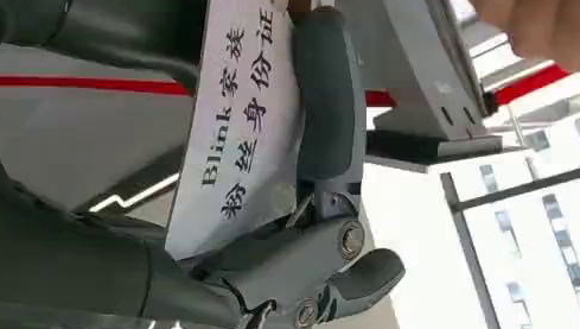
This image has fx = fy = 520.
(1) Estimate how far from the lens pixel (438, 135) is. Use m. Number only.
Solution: 1.127
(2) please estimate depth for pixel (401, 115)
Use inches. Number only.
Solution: 47.3
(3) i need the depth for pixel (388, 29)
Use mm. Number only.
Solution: 1205
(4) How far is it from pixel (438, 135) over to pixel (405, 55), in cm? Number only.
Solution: 20.8
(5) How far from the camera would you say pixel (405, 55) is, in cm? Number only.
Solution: 117.8
